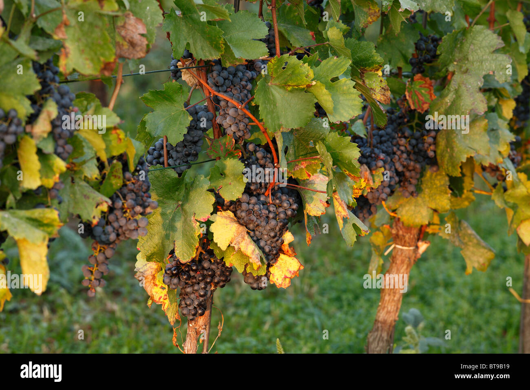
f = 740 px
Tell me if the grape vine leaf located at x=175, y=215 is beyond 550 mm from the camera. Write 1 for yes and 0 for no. 1
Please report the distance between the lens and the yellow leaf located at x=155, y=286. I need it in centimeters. 102.8 cm
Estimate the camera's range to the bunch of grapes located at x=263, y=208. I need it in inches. 38.7 in
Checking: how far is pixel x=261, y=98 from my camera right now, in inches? 37.3 in
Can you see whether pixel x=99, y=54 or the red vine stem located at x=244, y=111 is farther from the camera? the red vine stem located at x=244, y=111
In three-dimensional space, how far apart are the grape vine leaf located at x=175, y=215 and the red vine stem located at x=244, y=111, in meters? 0.166 m
